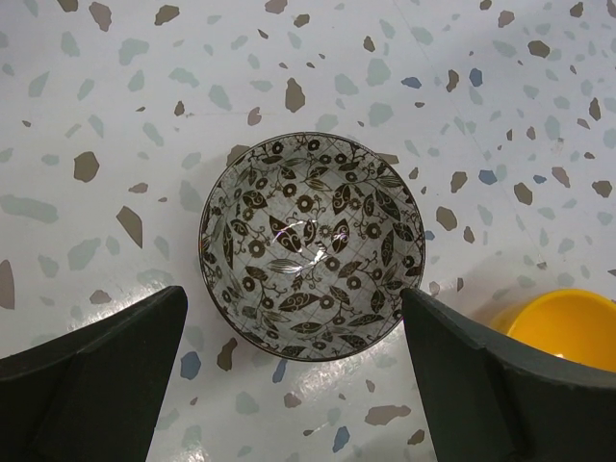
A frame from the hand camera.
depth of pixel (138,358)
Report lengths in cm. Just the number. 10.7
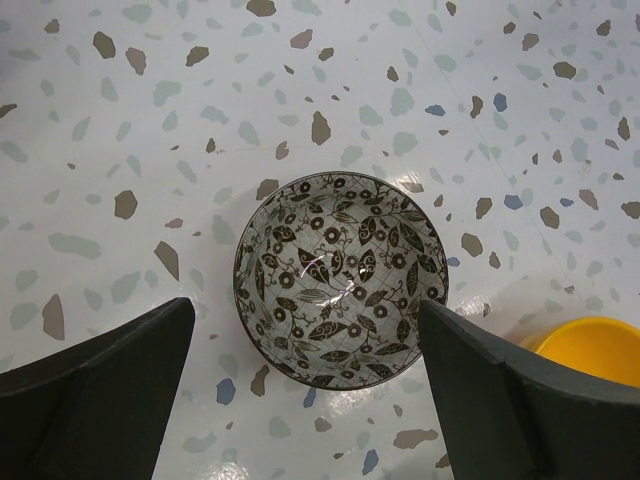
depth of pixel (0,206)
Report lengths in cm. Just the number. 23.7
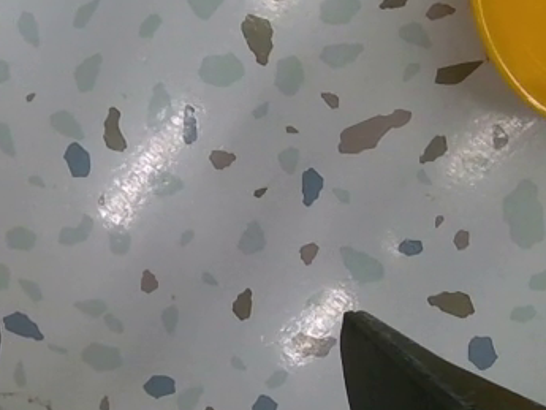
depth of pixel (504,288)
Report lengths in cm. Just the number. 27.1
